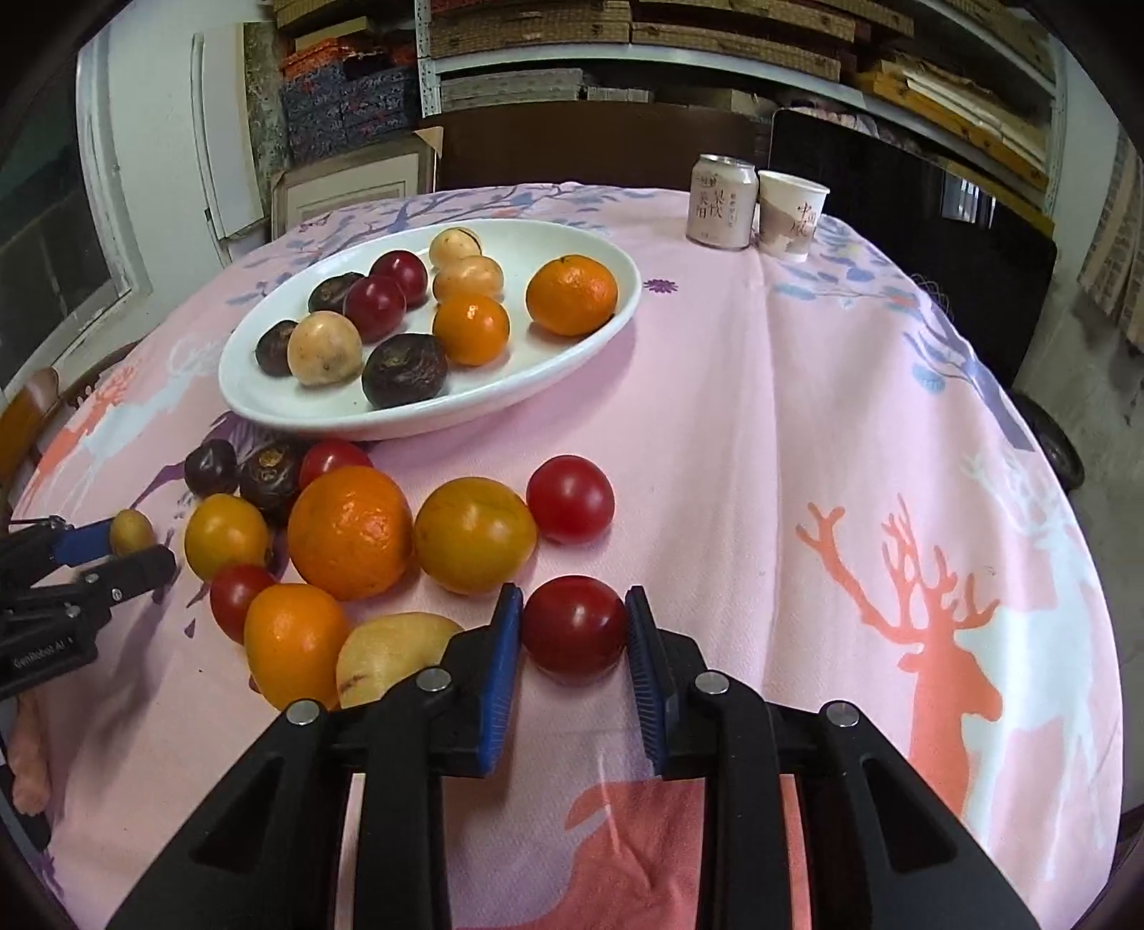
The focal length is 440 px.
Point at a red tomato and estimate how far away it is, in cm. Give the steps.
Location: (570, 495)
Endpoints: (552, 458), (589, 541)
Size in the image = sqrt((589 - 552)**2 + (541 - 458)**2) = 91 px
Real size ~ 3.0 cm
Distance = focal length * real size / size in the image = 440 * 3.0 / 91 = 14.5 cm
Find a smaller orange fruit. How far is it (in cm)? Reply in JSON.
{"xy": [470, 324], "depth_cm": 19.0}
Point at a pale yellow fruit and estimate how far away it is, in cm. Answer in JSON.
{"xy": [391, 647], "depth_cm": 9.8}
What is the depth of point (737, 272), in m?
0.319
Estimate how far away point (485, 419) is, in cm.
19.6
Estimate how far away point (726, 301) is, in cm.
28.0
